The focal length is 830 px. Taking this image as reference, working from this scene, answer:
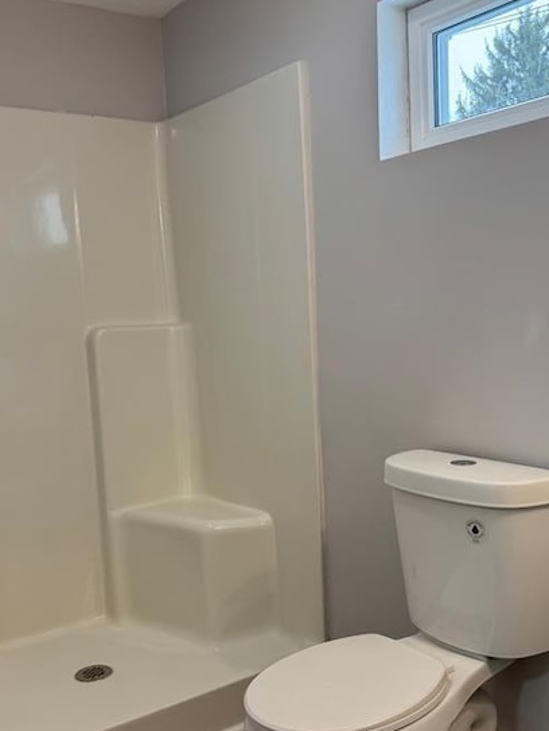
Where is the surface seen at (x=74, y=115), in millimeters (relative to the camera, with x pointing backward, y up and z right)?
(-2742, 785, -629)

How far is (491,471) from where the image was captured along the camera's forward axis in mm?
1672

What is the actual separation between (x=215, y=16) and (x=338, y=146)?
0.72 meters

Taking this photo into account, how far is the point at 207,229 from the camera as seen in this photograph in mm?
2715

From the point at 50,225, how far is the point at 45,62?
1.62 ft

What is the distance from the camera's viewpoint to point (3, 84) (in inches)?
104

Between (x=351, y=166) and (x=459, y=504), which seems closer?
(x=459, y=504)

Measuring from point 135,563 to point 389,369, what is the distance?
46.6 inches

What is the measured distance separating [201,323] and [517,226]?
1.32 metres

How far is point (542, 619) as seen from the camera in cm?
164

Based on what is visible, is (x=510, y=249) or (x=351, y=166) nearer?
(x=510, y=249)

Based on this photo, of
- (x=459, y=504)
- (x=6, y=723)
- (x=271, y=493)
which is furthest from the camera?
(x=271, y=493)

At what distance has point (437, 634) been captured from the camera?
5.72 feet

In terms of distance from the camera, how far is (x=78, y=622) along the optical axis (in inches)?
108

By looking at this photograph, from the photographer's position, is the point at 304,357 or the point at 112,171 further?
the point at 112,171

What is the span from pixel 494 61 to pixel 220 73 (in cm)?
98

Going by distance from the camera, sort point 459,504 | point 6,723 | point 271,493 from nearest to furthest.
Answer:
point 459,504 < point 6,723 < point 271,493

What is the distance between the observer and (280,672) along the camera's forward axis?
1.62m

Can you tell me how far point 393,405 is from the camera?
2.09m

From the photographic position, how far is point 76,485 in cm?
276

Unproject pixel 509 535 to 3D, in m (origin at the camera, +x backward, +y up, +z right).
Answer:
(-1.58, -0.33, 0.46)

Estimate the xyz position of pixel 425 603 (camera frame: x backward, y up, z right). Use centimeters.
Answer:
(-177, -52, 33)

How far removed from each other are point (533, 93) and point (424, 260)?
0.42m
